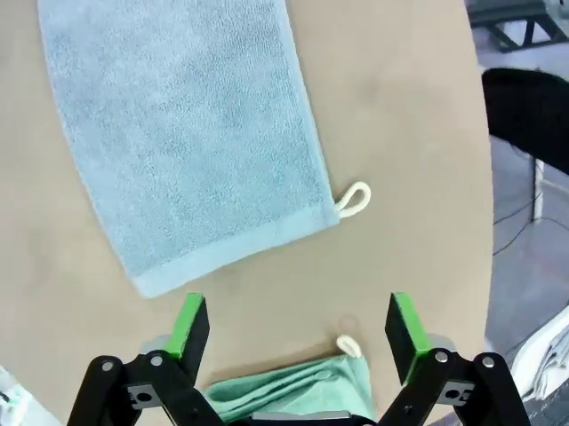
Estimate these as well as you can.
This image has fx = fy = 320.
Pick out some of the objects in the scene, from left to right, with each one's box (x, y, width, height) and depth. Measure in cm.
- light blue towel: [38, 0, 301, 297], 20.9 cm
- green towel: [204, 355, 173, 67], 29.8 cm

